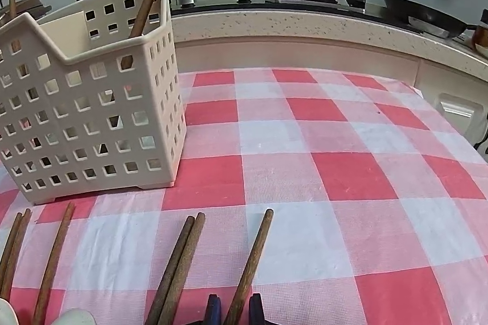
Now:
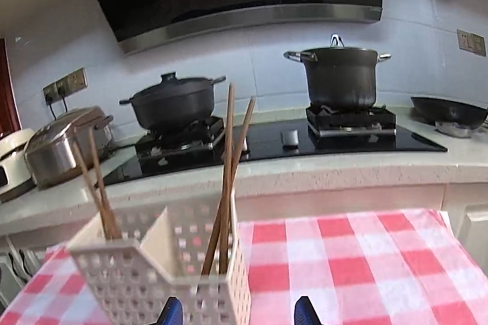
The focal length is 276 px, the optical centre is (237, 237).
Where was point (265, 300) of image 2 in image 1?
[205, 131]
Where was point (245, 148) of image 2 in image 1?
[192, 2]
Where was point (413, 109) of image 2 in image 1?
[384, 8]
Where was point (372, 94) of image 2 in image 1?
out of view
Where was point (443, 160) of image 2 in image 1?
[418, 36]
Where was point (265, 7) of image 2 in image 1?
out of view
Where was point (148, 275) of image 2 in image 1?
[39, 59]
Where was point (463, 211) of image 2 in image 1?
[436, 97]
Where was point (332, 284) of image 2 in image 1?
[293, 118]
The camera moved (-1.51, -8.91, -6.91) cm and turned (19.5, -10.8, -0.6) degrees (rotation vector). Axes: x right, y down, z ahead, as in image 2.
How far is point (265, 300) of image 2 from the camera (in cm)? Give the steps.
In image 1: (205, 131)
Lens distortion: too large to triangulate
Depth by eye ≈ 33.0 cm
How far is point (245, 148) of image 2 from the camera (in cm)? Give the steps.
In image 1: (192, 2)
Lens distortion: too large to triangulate
Depth by eye ≈ 53.8 cm
